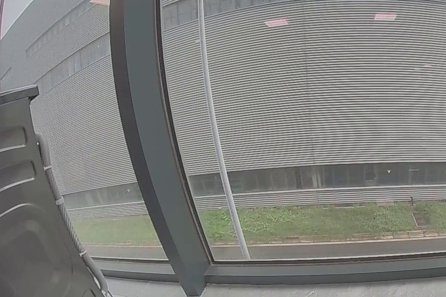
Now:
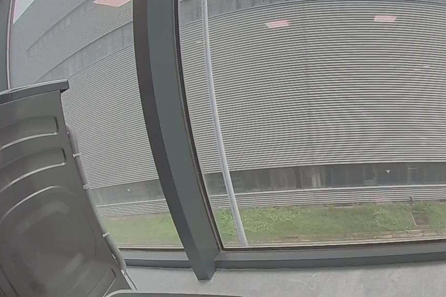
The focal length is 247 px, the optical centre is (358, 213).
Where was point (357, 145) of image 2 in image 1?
[358, 151]
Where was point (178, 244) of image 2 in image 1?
[165, 257]
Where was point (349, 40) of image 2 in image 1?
[348, 33]
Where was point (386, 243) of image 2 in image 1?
[389, 256]
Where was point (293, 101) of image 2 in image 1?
[286, 102]
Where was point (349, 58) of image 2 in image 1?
[349, 53]
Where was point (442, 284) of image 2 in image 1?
out of view
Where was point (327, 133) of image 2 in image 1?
[324, 137]
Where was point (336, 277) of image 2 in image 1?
[335, 295]
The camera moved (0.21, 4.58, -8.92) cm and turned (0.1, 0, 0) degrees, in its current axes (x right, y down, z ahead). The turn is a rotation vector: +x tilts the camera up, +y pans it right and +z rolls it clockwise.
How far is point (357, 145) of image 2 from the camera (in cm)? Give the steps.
Match in image 1: (358, 151)
Lens distortion: small
Corrected for the turn = (358, 151) rotated by (-0.1, 0, 0) degrees = (358, 151)
Parallax in y = 151 - 145 = 6 px, too small to triangulate
Depth ≈ 86.8 cm
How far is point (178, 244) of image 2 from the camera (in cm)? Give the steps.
Match in image 1: (165, 257)
Lens distortion: too large to triangulate
Depth ≈ 99.8 cm
